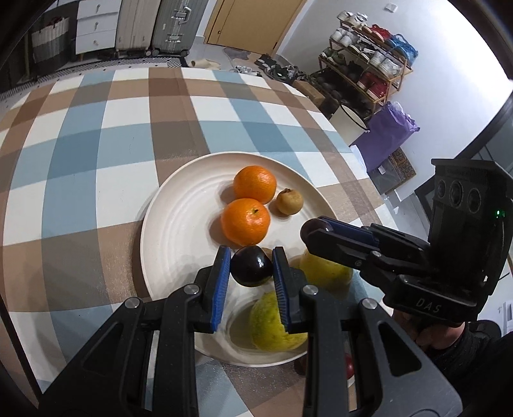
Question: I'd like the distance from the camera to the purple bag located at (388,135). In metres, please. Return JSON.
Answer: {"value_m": 1.003}

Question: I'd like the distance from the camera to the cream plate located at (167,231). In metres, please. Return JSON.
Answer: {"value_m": 0.144}

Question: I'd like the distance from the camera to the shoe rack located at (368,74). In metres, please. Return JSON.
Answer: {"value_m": 1.000}

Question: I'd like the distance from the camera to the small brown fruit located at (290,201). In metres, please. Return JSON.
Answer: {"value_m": 0.193}

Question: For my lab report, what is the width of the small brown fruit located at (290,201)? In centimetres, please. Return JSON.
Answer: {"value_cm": 2.9}

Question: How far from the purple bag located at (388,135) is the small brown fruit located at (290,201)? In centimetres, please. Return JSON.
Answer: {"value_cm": 125.5}

